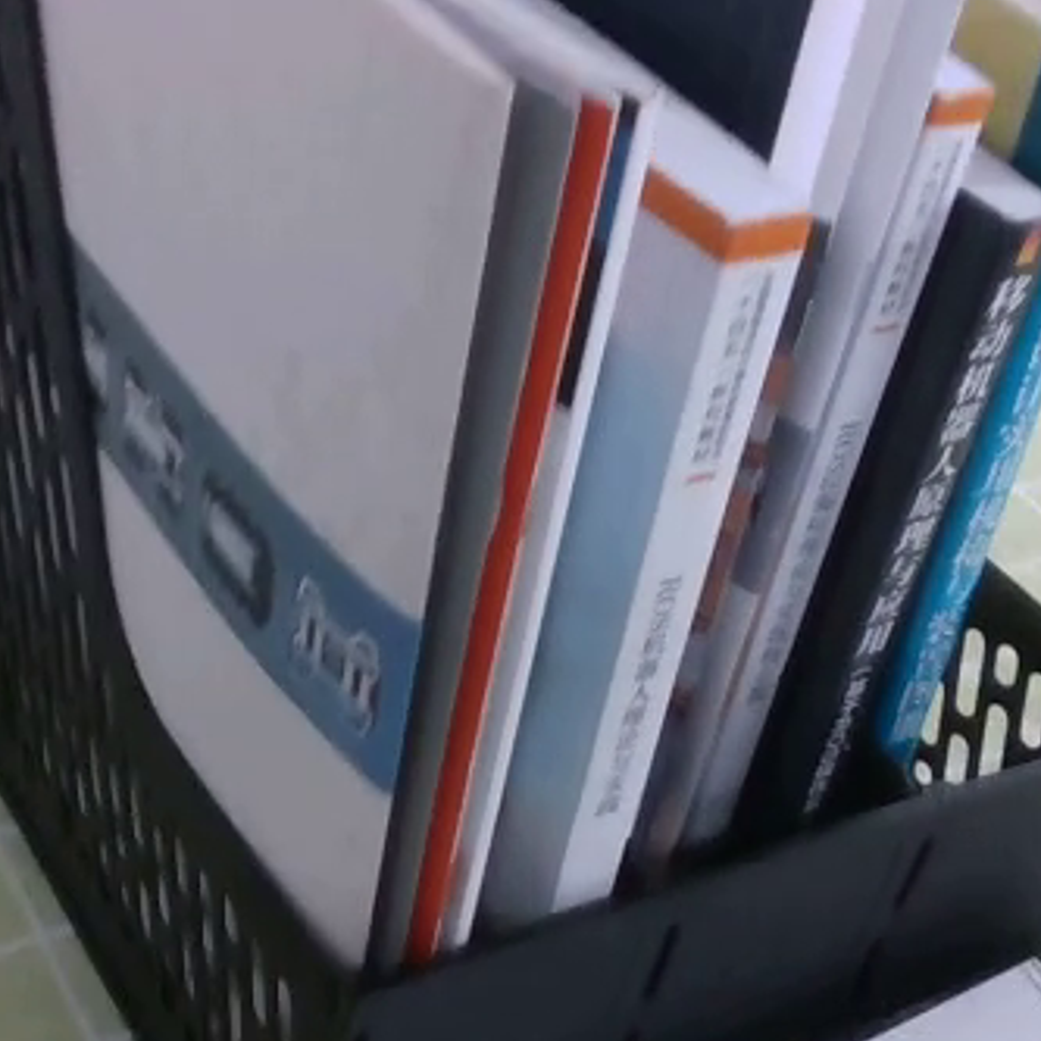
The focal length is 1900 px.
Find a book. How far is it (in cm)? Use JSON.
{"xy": [961, 336], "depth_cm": 39.4}
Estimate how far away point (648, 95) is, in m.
0.274
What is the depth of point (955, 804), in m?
0.479
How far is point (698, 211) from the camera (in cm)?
30.7
